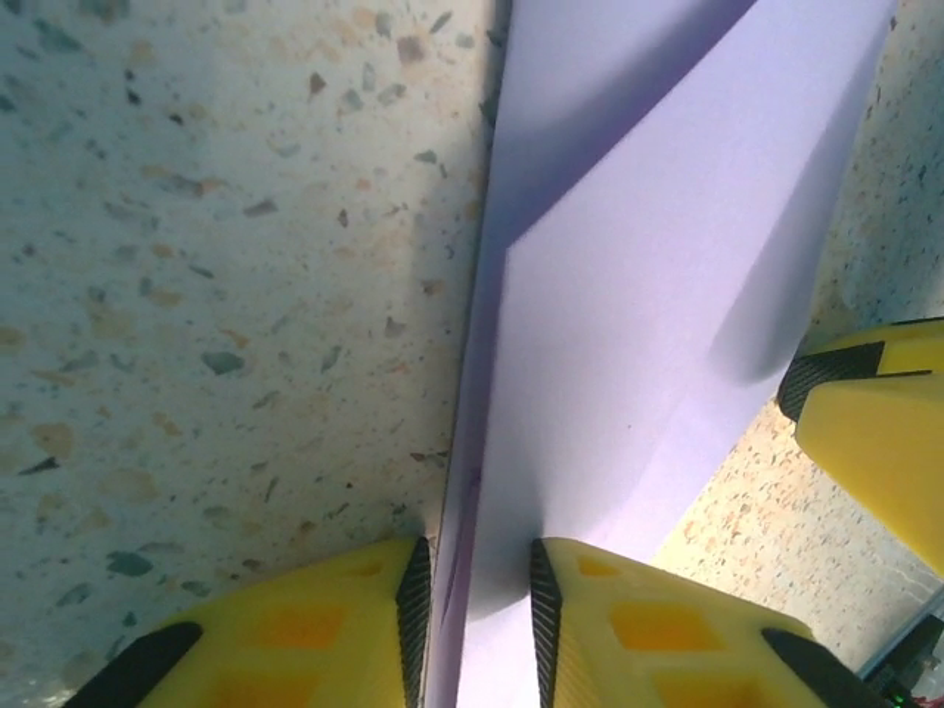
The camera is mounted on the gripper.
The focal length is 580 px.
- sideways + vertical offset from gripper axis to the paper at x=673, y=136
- 1.2in to the right and 2.4in up
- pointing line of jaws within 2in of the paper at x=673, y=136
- no
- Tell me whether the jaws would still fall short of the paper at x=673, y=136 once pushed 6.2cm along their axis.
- no
